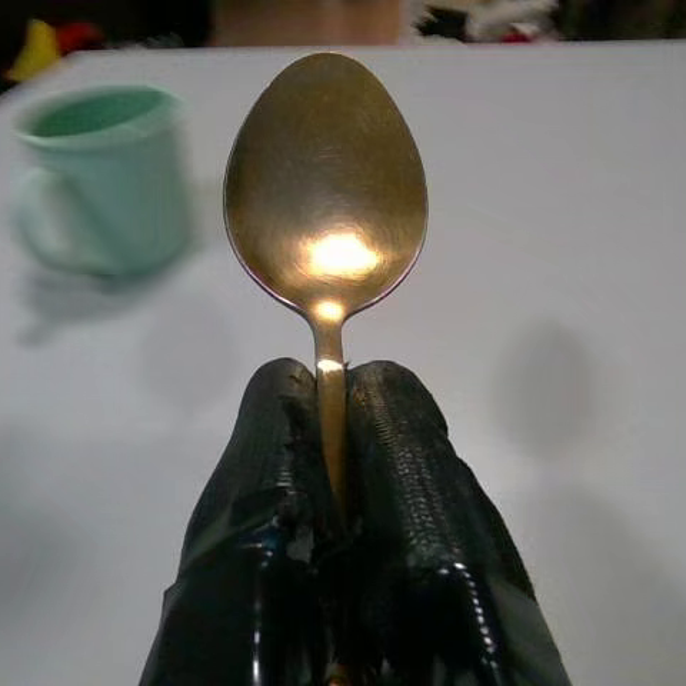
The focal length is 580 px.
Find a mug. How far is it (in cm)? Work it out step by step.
Position in the image: (102, 203)
Opposite edges: (18, 192), (182, 174)
Apparent size = √((182 − 18)² + (192 − 174)²) = 165 px
Physical size ≈ 8.5 cm
Distance = focal length × physical size / apparent size = 580 × 8.5 / 165 = 29.9 cm
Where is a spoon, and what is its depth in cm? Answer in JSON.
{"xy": [323, 185], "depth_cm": 12.2}
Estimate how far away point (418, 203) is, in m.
0.124
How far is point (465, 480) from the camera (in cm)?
6.9
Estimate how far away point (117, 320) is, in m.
0.289
